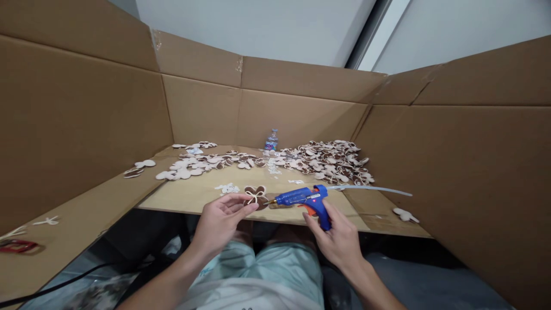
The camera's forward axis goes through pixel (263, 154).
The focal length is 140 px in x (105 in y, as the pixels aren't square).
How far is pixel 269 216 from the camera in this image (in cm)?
38.0

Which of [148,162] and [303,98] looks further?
[303,98]

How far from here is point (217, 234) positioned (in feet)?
0.63

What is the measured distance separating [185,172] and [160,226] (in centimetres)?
62.9

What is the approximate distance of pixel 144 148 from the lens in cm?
59.4

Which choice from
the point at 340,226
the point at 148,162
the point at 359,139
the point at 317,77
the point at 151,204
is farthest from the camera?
the point at 359,139

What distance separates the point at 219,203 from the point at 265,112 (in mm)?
717

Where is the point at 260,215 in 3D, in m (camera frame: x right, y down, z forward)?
(-0.008, 0.229, 0.380)

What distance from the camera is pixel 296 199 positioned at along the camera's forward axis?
249 millimetres

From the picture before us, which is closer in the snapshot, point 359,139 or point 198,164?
point 198,164

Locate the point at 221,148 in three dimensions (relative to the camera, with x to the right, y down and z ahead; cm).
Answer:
(-25.4, -4.5, 82.5)

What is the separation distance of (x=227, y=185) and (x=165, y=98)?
60.3 cm

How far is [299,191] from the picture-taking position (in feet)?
0.84

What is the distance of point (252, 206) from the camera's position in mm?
243

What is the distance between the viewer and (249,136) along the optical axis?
2.875 ft

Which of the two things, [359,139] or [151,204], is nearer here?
[151,204]

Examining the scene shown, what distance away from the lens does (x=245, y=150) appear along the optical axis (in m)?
0.84

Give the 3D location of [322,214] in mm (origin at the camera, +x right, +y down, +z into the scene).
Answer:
(110, 150, 250)

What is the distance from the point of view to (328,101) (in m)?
0.76

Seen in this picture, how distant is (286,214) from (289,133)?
0.61 metres

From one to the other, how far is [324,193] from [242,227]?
0.35m

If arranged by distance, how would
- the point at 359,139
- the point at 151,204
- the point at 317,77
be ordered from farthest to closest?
the point at 359,139 > the point at 317,77 > the point at 151,204

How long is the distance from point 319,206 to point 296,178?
1.130 ft
